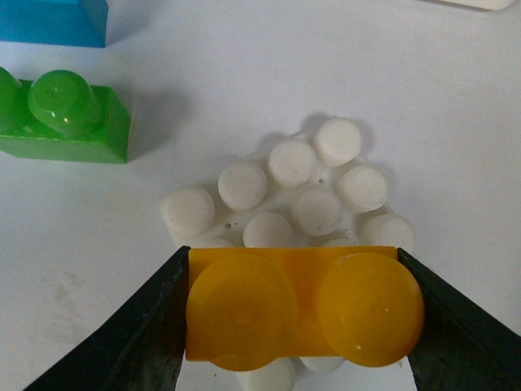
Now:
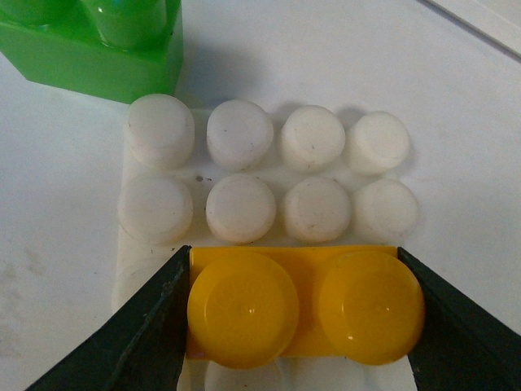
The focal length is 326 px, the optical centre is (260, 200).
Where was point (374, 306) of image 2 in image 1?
moved
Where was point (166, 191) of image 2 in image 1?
hidden
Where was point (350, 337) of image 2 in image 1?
moved
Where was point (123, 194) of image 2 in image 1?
hidden
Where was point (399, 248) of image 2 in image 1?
on the gripper
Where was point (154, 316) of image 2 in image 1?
on the gripper
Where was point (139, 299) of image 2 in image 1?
on the gripper
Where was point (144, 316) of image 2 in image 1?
on the gripper
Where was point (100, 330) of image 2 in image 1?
on the gripper
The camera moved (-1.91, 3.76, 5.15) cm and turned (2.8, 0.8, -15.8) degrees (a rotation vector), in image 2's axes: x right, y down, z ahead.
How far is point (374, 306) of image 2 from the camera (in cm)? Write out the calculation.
In image 1: it moved, so can't triangulate
Estimated depth ≈ 7.4 cm
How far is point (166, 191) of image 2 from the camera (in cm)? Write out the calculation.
In image 1: hidden, so can't triangulate
Estimated depth ≈ 11.7 cm
